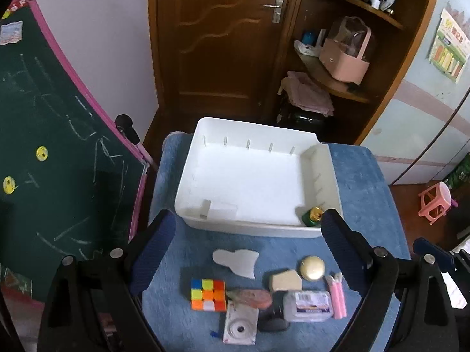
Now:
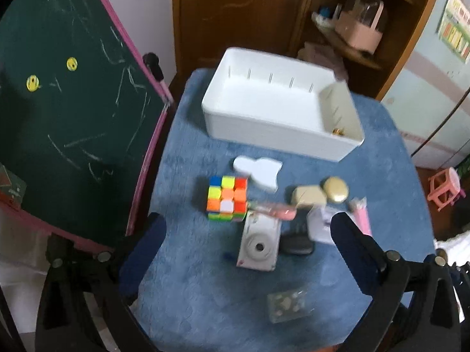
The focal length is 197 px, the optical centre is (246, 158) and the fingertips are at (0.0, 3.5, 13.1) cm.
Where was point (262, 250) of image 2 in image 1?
[243, 331]
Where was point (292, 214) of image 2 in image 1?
[268, 303]
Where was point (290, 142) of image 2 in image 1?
[267, 232]
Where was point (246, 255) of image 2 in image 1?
[230, 335]
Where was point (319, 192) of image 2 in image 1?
[295, 275]
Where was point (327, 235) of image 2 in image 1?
[300, 317]
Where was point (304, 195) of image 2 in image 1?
[279, 284]
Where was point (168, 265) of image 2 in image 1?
[166, 340]
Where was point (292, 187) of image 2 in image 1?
[269, 273]
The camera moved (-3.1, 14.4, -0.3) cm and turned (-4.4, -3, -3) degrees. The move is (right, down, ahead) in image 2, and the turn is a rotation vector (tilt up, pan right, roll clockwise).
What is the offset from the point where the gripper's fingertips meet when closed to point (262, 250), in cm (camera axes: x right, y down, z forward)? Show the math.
In image 1: (243, 331)
Lens distortion: too large to triangulate
Depth by eye ≈ 26.6 cm
Right of the camera ≈ 2.3 cm
Down from the camera ≈ 13.5 cm
Offset = (right, down, depth) − fingertips = (2.3, 13.5, 26.6) − (0.0, 3.5, 13.1) = (2.3, 10.0, 13.5) cm
Is that point where the fingertips would close? no
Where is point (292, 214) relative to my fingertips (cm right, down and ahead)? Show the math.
In image 1: (268, 303)
Lens distortion: too large to triangulate
Depth by eye ≈ 28.8 cm
Right of the camera ≈ 7.1 cm
Down from the camera ≈ 8.6 cm
Offset = (right, down, depth) − fingertips = (7.1, 8.6, 28.8) − (0.0, 3.5, 13.1) = (7.1, 5.1, 15.7) cm
Is that point where the fingertips would close? no
